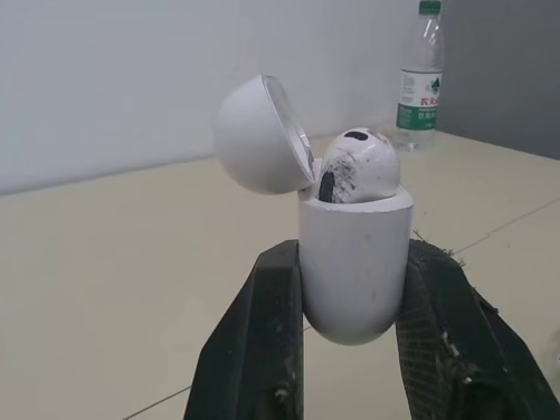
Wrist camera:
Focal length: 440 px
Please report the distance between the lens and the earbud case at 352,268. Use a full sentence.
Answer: The depth of the earbud case at 352,268 is 7.4cm.
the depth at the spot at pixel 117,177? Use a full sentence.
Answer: The camera's distance to the spot at pixel 117,177 comes out to 58.4cm.
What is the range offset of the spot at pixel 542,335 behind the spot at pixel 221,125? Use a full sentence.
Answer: Taking the spot at pixel 221,125 as the reference, the spot at pixel 542,335 is farther away by 19.9cm.
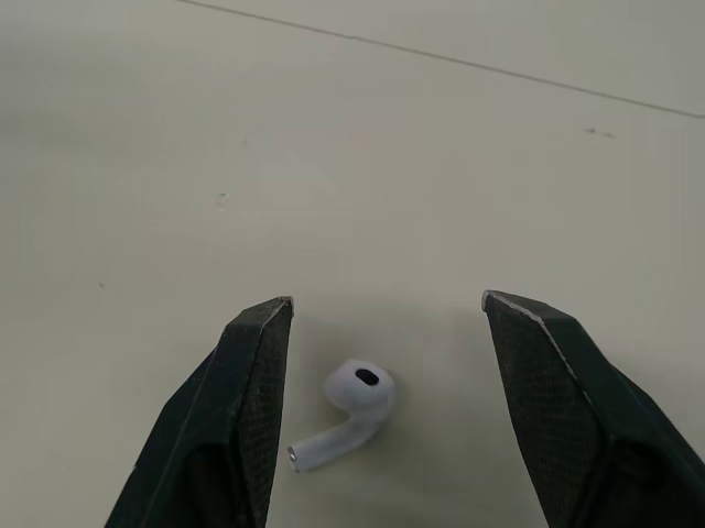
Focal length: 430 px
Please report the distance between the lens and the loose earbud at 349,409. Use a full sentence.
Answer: The depth of the loose earbud at 349,409 is 11.0cm.
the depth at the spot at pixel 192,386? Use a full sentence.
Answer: The camera's distance to the spot at pixel 192,386 comes out to 6.6cm.
